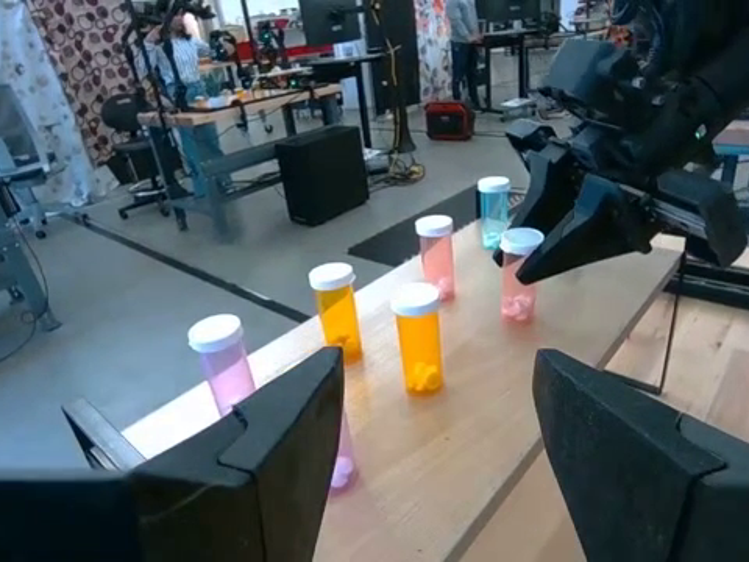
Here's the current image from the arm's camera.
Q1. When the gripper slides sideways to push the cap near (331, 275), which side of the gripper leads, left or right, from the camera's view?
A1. Left.

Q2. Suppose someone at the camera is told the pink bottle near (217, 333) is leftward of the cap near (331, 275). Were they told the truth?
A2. Yes.

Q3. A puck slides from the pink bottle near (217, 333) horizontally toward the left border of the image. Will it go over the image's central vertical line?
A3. No.

